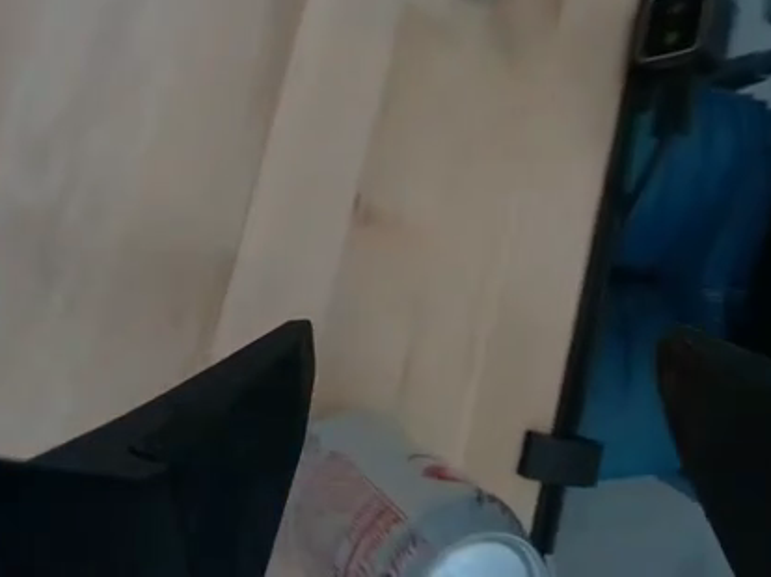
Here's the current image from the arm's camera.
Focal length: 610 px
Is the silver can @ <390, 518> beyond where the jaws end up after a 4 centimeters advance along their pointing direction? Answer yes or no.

yes

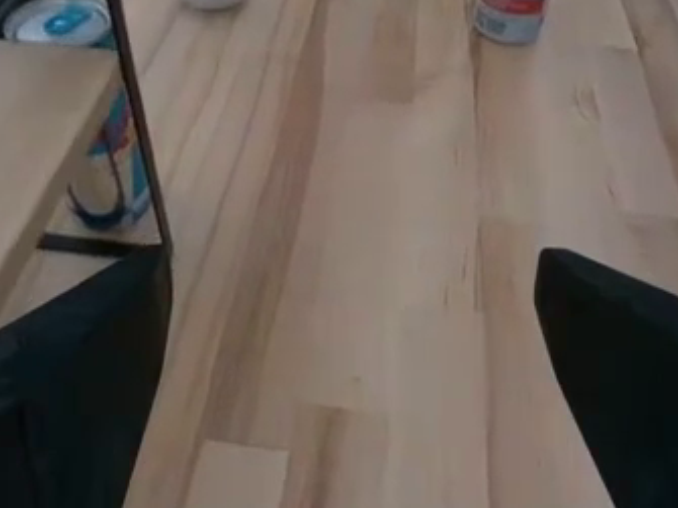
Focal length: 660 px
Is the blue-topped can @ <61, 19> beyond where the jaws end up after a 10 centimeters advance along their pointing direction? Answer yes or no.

yes

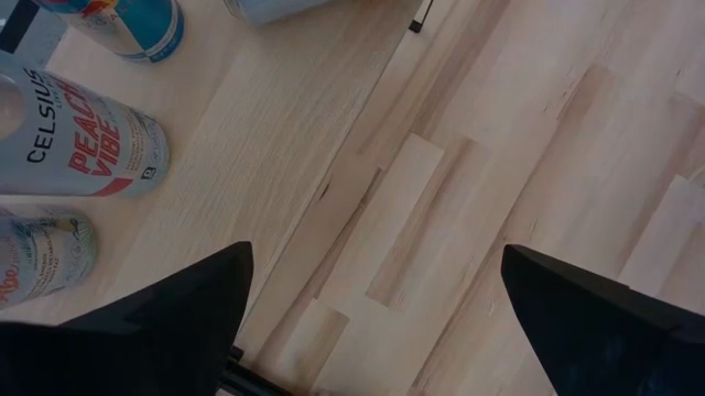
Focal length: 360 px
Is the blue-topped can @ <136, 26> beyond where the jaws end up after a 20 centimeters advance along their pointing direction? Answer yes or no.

no

